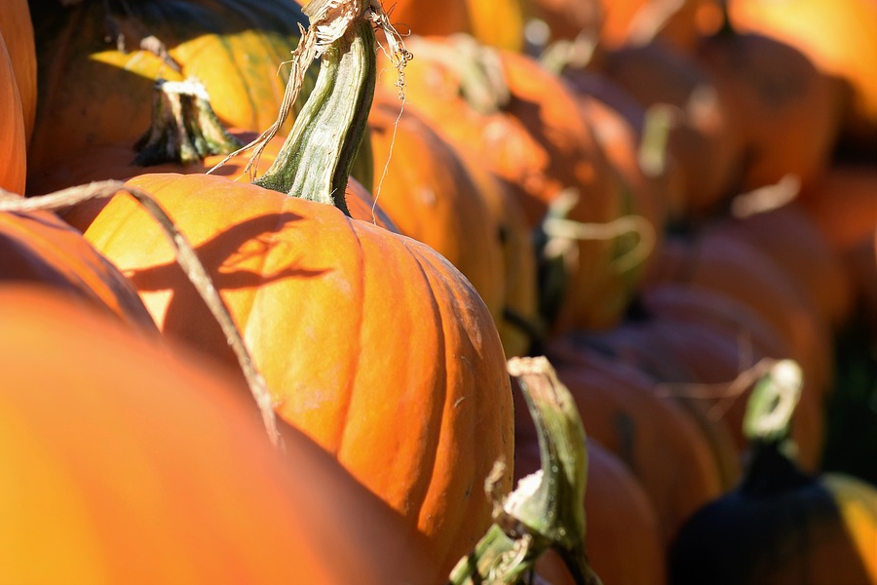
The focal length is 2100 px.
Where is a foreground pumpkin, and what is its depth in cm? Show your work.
Pixel: (339, 295)
Edge pixels: (310, 6), (464, 550)
Span in the image = √((464 - 310)² + (550 - 6)²) = 565 px
True span ≈ 32.3 cm
Depth = focal length · true span / span in the image = 2100 · 32.3 / 565 = 120.1 cm
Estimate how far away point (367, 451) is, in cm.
118.1
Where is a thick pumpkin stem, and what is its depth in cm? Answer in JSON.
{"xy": [334, 82], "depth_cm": 126.0}
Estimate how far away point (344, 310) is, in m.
1.192
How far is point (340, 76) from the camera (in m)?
1.260
